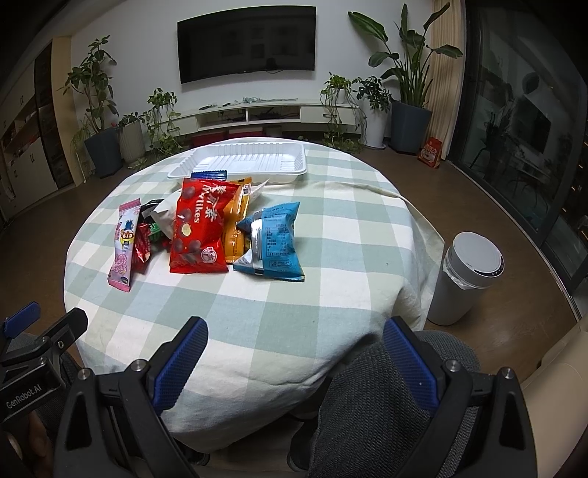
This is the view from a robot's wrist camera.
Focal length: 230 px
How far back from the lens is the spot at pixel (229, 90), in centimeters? 170.1 centimeters.
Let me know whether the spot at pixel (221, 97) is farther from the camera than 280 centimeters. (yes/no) No.
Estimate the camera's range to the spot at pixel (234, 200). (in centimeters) 26.9 centimeters.
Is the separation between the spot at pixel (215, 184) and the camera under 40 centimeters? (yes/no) Yes.
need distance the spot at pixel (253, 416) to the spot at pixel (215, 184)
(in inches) 9.6 inches.
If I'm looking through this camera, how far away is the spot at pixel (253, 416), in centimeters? 16.2 centimeters.
